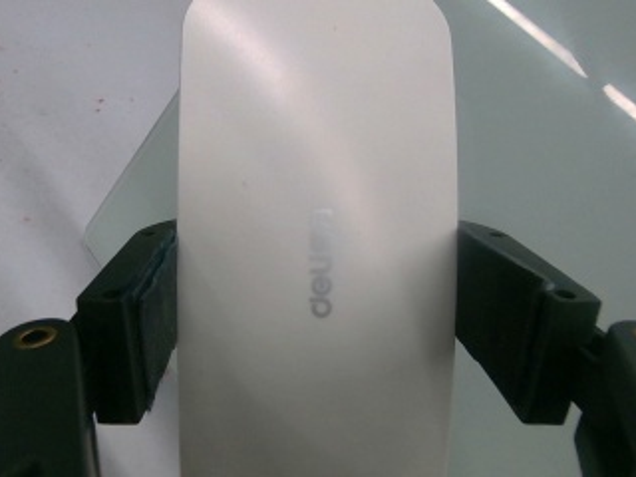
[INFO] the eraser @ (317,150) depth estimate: 93 millimetres.
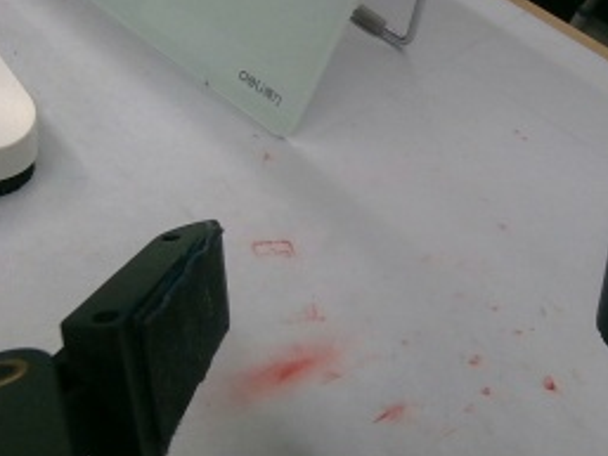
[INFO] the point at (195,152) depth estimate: 198 millimetres.
